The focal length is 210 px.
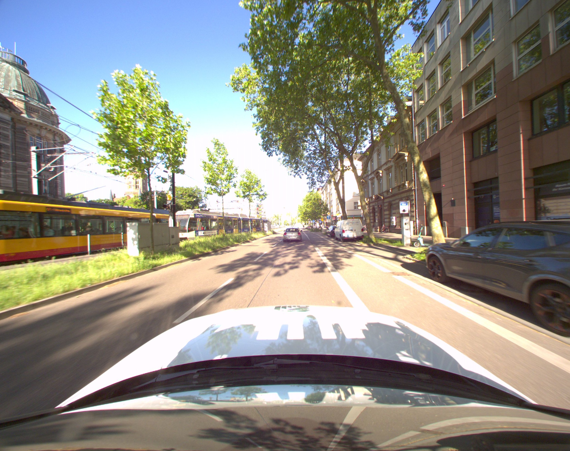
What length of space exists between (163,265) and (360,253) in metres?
9.25

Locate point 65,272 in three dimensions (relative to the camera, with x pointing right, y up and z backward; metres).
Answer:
(-6.44, -1.37, -6.16)

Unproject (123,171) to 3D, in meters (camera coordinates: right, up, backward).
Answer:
(-7.93, 2.47, -10.21)

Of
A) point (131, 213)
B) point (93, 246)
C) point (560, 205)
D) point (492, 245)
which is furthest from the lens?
point (131, 213)

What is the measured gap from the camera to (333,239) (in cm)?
2174

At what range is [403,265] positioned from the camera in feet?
24.8

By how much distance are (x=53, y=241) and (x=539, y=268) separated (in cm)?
1840

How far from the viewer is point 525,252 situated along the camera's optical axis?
3337 millimetres

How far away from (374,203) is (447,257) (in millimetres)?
30677

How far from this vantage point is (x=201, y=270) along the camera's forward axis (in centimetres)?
753

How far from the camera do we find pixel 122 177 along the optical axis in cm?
1066

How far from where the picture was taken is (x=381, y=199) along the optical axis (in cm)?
3056

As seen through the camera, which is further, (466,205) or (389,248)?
(466,205)

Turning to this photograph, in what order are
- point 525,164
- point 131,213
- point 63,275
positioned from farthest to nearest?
1. point 131,213
2. point 525,164
3. point 63,275

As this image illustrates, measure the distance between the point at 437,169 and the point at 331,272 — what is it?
20085 mm

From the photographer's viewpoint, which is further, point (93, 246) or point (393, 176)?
point (393, 176)

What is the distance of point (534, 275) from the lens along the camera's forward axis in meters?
3.22

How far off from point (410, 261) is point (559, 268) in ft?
18.6

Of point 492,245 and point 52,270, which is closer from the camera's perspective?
point 492,245

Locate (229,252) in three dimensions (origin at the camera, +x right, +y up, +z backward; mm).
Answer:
(-3584, -1638, -12781)

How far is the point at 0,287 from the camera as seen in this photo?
496 cm

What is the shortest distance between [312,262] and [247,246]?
8156mm

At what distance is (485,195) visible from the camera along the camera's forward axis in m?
14.2
